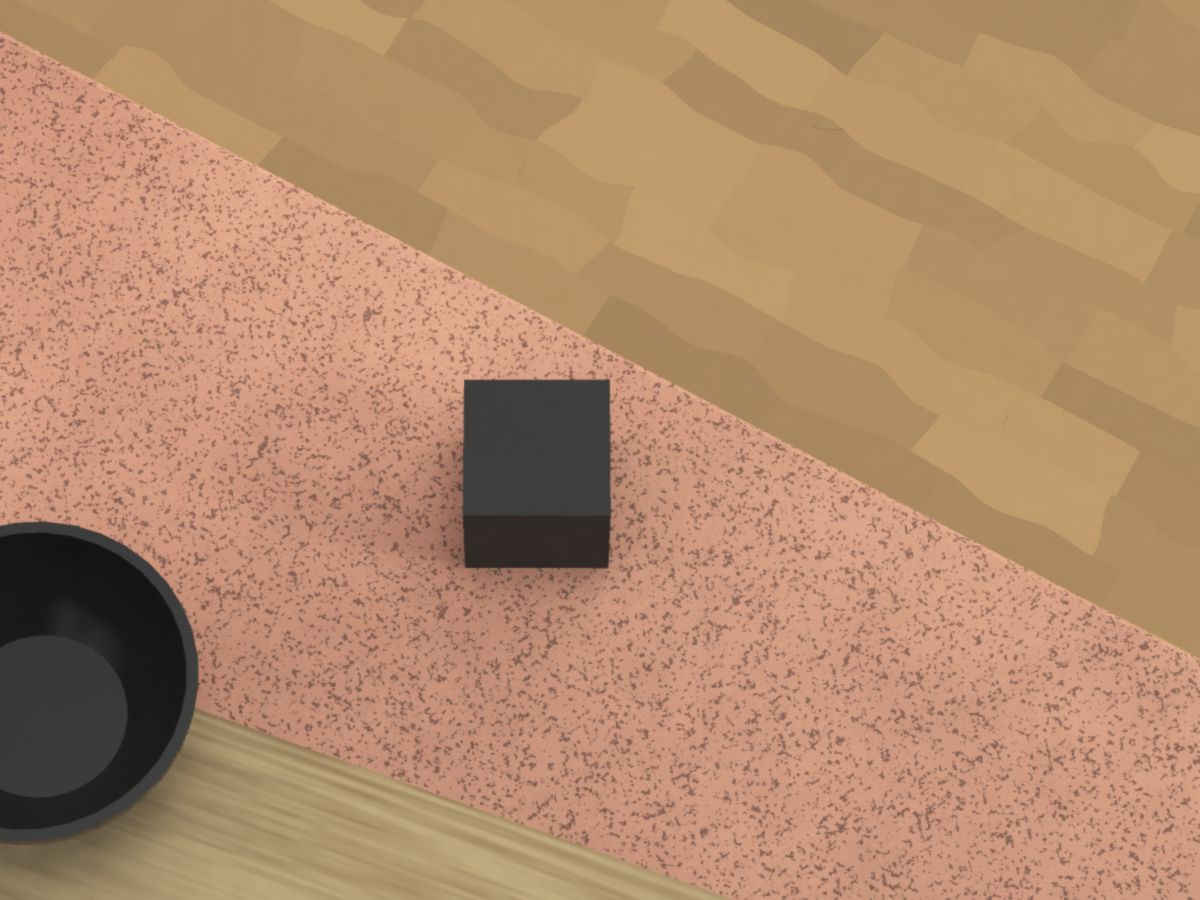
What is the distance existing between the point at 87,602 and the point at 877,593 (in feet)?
0.672

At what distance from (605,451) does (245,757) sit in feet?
0.398

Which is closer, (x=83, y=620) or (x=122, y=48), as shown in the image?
(x=83, y=620)

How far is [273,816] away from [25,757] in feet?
0.213

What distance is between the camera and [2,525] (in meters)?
1.053

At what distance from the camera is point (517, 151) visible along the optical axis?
209.4 cm

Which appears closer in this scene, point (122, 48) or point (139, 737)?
point (139, 737)

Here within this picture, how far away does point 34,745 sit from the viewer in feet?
3.479

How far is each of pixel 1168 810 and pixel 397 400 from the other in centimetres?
22.9

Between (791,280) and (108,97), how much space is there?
0.960m

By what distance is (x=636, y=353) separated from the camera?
2052 mm

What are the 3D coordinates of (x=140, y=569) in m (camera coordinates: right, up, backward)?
(-0.116, -0.030, -1.049)

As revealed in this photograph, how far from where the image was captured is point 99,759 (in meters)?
1.059

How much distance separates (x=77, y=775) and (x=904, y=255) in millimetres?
1071

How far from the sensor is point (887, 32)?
2.122 m

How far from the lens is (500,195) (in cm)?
208.4

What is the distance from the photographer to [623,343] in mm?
2054

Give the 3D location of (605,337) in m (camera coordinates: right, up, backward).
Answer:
(0.003, 0.056, -2.055)

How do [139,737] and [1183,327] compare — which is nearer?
[139,737]

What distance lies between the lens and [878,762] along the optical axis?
3.500 ft

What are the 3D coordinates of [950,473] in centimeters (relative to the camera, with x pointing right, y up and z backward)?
(17.1, -1.1, -203.0)
